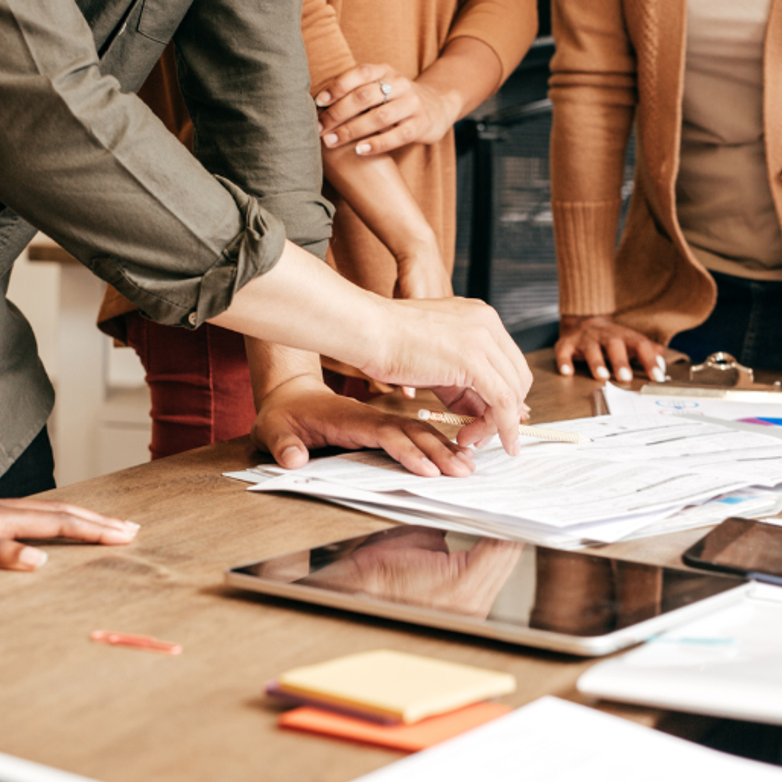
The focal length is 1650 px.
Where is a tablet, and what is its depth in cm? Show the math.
Position in the image: (495, 591)
Edge pixels: (228, 571), (737, 600)
Apparent size = sqrt((737 - 228)^2 + (600 - 571)^2) = 510 px
True size ≈ 22.2 cm
Depth = focal length * true size / apparent size = 1650 * 22.2 / 510 = 71.8 cm
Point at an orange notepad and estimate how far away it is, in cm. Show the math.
Position in the image: (393, 732)
Edge pixels: (283, 726), (511, 709)
Apparent size = sqrt((511 - 283)^2 + (726 - 709)^2) = 229 px
True size ≈ 8.4 cm
Depth = focal length * true size / apparent size = 1650 * 8.4 / 229 = 60.5 cm
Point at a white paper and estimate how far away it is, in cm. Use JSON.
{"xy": [758, 413], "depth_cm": 119.8}
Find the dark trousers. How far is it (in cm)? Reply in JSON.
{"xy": [764, 327], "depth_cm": 151.9}
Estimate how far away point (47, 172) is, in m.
0.81
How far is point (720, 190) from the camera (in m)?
1.50
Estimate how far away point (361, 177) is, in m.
1.27
